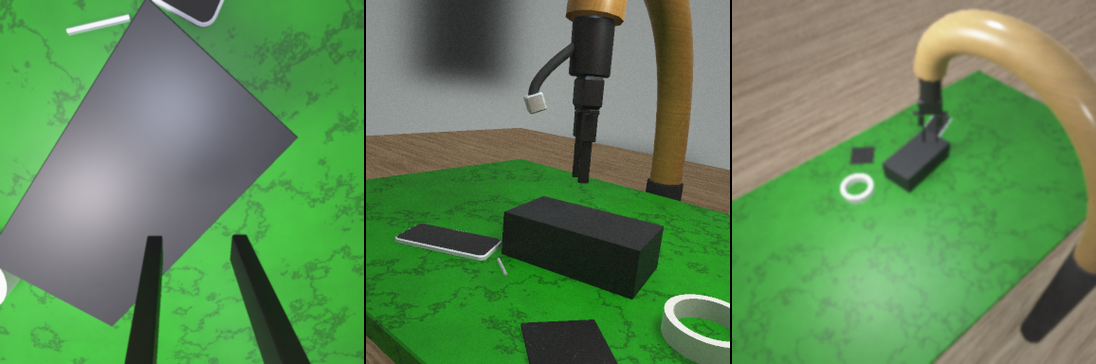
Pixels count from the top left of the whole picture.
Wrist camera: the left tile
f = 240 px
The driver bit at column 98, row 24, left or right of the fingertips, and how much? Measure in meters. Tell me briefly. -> 0.062m left, approximately.
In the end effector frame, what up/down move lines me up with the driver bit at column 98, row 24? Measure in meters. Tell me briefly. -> Should be 0.111m up.
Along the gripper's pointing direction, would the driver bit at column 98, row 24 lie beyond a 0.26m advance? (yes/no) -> No
